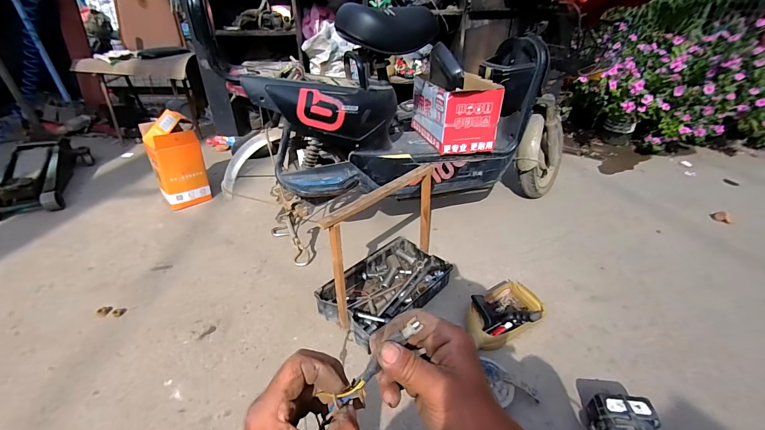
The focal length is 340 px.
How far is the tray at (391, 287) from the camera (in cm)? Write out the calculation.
Edge pixels: (354, 339), (451, 264)
True size ≈ 37.3 cm
Apparent size = sqrt((451 - 354)^2 + (339 - 264)^2) = 123 px
Distance = focal length * true size / apparent size = 340 * 37.3 / 123 = 103.1 cm
